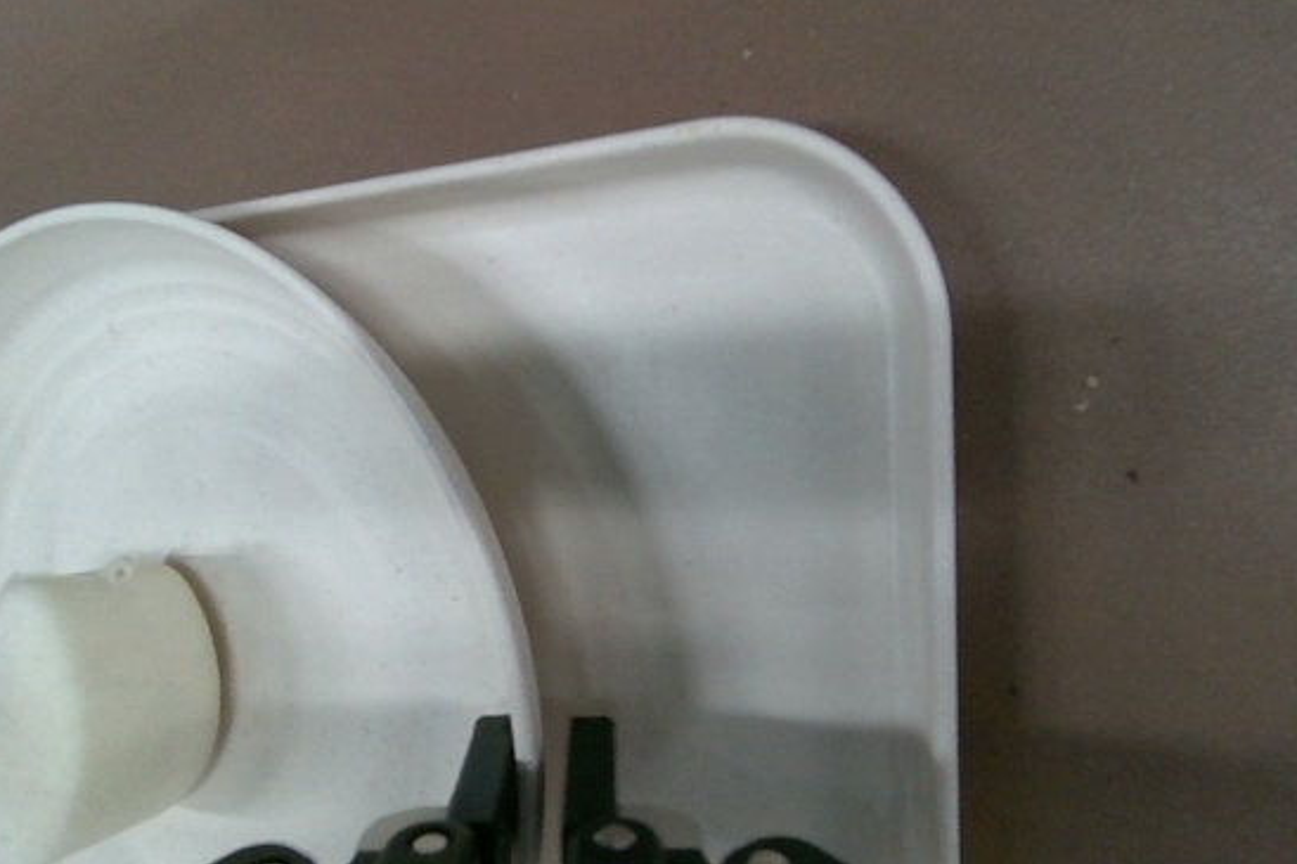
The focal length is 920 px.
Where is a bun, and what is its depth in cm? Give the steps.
Pixel: (88, 716)
Edges: (55, 574), (100, 840)
Span in pixels = sqrt((100 - 55)^2 + (840 - 574)^2) = 270 px
True span: about 5.3 cm
Depth = focal length * true span / span in pixels = 920 * 5.3 / 270 = 18.1 cm
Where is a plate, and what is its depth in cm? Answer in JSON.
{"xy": [197, 405], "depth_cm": 19.4}
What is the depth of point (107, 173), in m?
0.218
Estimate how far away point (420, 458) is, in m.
0.171
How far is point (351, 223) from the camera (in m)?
0.183
